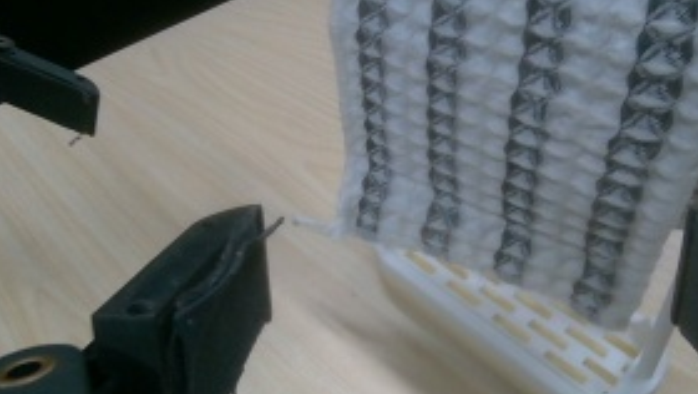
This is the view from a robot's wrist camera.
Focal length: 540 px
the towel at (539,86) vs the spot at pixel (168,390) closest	spot at pixel (168,390)
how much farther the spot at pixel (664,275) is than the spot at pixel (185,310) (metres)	0.210
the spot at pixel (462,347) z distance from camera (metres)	0.271
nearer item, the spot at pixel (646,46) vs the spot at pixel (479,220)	spot at pixel (646,46)
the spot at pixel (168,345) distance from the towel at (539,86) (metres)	0.130
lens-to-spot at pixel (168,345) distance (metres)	0.065
